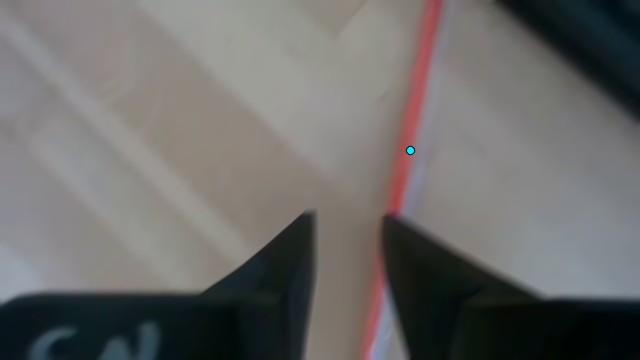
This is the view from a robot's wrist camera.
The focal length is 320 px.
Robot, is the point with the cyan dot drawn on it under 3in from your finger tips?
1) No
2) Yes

2) Yes

